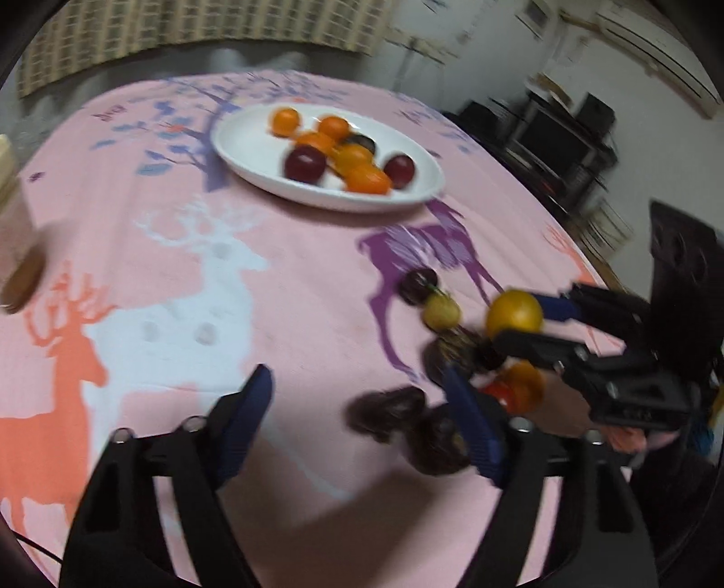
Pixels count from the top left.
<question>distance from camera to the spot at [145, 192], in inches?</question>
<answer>Roughly 7.1 inches.</answer>
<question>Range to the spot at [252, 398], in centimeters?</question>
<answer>Approximately 8.6 centimeters.</answer>
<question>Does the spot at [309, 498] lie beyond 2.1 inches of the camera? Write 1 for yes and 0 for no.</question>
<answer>1</answer>
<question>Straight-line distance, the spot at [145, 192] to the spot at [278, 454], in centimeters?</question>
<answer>~23.7 centimeters</answer>
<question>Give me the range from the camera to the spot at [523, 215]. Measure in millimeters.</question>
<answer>Roughly 376 millimeters from the viewpoint.</answer>
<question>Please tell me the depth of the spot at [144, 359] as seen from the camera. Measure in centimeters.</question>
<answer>11.6 centimeters, roughly.</answer>
